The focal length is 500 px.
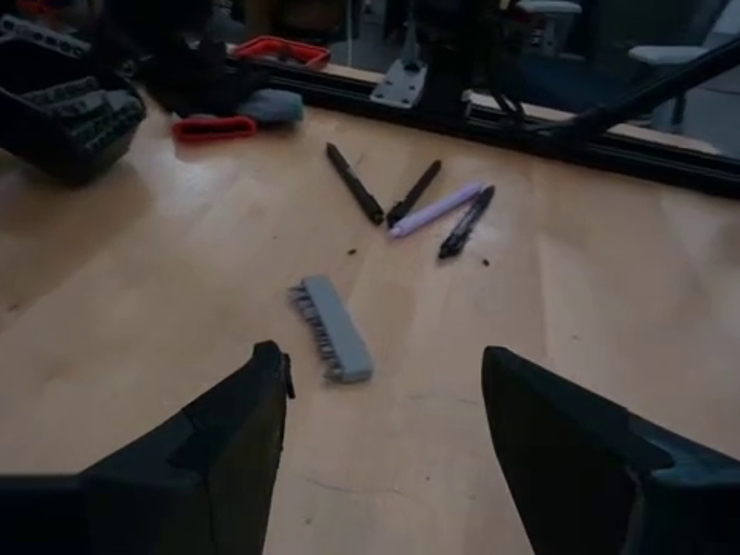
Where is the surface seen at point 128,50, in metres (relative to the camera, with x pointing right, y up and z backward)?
(-0.171, 0.161, -0.341)

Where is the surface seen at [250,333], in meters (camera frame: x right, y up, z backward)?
(-0.071, -0.033, -0.289)

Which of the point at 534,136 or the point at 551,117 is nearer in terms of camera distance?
the point at 534,136

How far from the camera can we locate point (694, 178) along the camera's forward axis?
1.801 feet

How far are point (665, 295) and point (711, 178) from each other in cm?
23.8

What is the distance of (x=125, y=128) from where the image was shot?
388 millimetres

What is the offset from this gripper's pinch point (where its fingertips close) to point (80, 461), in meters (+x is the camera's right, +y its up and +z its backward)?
(-0.131, -0.062, -0.101)

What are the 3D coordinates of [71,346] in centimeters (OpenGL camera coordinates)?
(-16.2, -3.7, -25.9)

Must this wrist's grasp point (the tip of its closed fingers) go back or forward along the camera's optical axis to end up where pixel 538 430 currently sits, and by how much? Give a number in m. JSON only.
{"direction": "back", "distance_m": 0.027}

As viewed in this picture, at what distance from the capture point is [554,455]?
78 millimetres

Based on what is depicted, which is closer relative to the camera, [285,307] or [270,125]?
[285,307]

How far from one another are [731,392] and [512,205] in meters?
0.220

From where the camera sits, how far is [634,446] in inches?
2.58

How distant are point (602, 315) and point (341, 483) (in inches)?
8.95

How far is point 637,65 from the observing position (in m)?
1.841

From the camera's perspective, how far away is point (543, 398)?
3.19 inches

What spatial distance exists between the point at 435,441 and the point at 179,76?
1.568ft

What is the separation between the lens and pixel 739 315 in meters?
0.382

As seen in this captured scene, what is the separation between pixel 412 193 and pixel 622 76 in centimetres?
186.0

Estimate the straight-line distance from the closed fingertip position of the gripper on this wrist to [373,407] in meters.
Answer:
0.159

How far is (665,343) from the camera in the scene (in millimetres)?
342

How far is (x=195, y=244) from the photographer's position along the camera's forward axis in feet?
1.136

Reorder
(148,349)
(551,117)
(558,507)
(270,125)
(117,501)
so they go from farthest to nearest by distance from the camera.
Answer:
1. (551,117)
2. (270,125)
3. (148,349)
4. (558,507)
5. (117,501)

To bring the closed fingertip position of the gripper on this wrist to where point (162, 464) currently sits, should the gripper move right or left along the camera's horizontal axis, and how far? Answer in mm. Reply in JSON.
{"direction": "left", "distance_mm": 27}

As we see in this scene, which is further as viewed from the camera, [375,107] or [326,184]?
[375,107]

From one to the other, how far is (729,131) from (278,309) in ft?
11.890

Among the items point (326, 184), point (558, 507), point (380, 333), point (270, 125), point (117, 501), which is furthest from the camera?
point (270, 125)
